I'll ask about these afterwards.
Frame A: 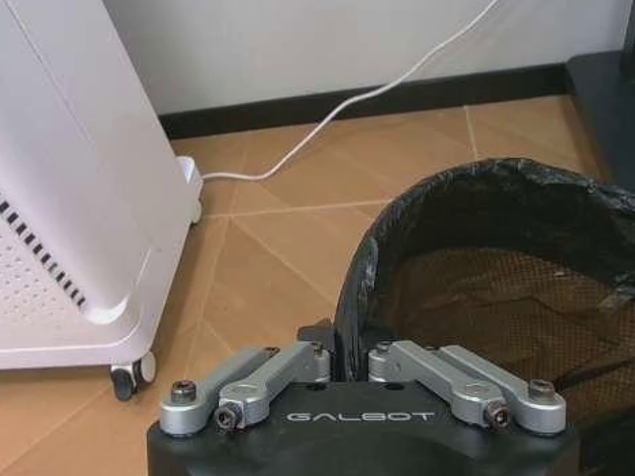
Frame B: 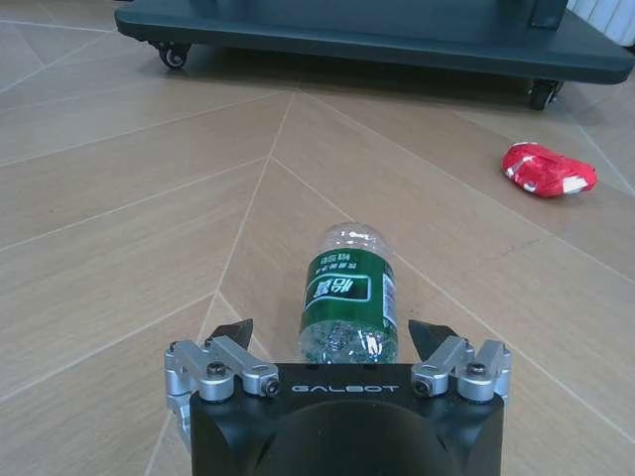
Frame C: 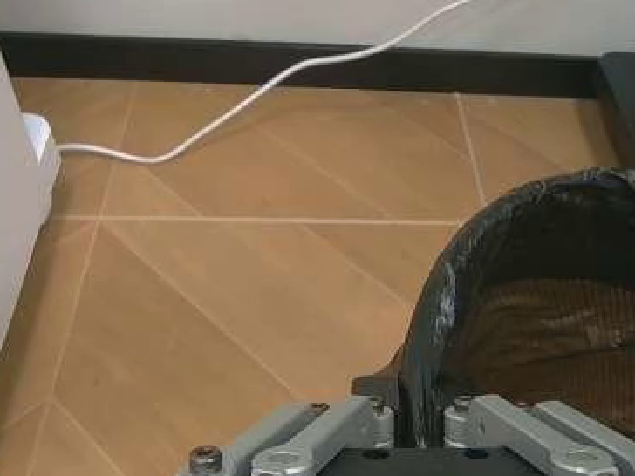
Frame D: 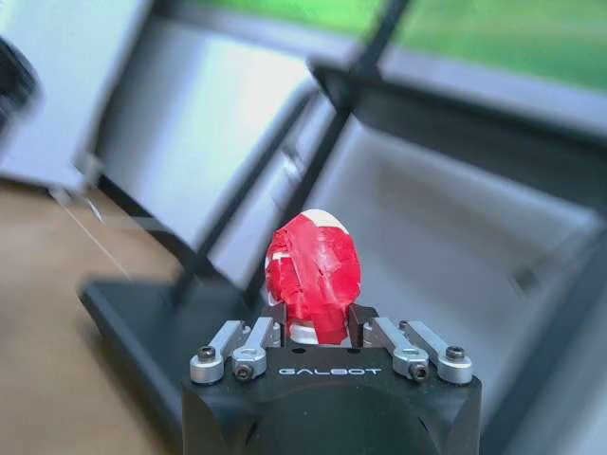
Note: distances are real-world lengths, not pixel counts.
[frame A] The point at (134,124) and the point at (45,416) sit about 15.2 inches from each other.
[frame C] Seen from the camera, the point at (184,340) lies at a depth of 24.5 inches.
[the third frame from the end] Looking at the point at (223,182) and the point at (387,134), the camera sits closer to the point at (223,182).
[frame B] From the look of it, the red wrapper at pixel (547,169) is 15.2 inches from the camera.
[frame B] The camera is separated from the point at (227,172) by 15.9 inches.
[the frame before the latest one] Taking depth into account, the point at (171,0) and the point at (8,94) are 11.7 inches apart.
